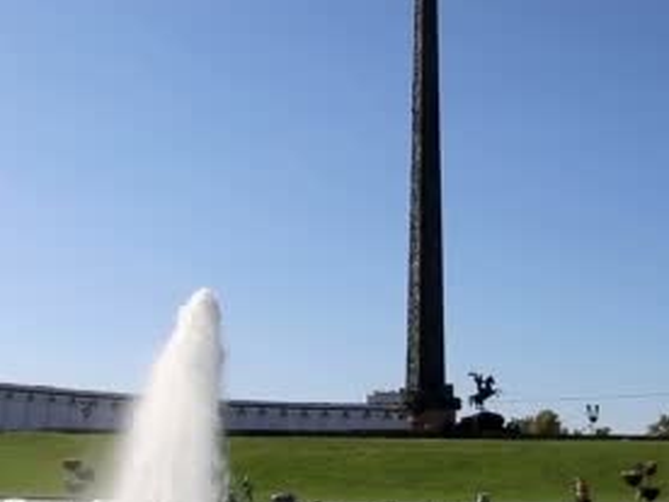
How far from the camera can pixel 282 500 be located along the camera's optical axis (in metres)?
32.6

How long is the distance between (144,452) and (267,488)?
19.2 m

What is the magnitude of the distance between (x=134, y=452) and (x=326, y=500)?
14.6 metres

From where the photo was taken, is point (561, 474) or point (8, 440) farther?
point (8, 440)

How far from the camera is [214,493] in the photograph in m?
26.7

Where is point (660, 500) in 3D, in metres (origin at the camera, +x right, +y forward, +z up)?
(11.67, 41.15, -8.92)

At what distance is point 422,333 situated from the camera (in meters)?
62.7

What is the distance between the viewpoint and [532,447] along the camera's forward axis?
54.1 meters

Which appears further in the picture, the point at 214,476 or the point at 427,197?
the point at 427,197

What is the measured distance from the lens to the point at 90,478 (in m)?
40.2

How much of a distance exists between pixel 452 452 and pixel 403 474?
5486 millimetres

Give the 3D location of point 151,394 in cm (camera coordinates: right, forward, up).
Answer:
(-431, 2764, -337)

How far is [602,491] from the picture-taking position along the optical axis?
43696 mm

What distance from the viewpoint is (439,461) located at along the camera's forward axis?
49.3 m

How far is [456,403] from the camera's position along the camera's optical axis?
207 ft

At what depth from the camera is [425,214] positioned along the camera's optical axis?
63.8 metres

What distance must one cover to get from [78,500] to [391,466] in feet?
47.0

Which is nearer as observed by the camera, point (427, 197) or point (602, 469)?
point (602, 469)

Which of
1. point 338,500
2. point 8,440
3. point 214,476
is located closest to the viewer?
point 214,476

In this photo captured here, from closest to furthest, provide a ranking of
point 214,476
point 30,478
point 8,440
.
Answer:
1. point 214,476
2. point 30,478
3. point 8,440

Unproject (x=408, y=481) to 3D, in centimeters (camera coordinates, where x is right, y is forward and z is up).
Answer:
(290, 4530, -897)

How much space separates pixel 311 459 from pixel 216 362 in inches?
965

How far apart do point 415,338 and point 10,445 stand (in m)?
21.5
